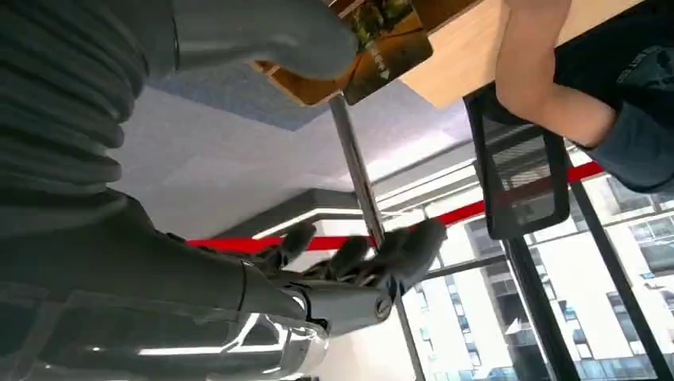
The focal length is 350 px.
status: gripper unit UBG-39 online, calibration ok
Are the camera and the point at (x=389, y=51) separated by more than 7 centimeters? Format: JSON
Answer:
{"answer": true}
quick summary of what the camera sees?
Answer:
A tilted indoor view with a dark robotic hand and arm on the left, a person's bare arm at the upper right, and large windows facing a building.
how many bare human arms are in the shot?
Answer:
There is one bare human arm in view.
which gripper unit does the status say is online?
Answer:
The unit online is UBG-39.
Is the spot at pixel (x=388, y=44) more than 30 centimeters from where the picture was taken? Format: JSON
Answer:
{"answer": false}
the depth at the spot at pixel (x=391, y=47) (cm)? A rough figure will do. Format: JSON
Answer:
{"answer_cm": 14}
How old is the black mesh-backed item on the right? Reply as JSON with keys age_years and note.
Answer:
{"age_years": null, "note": "can't tell from a photo"}
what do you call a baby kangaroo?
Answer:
A joey
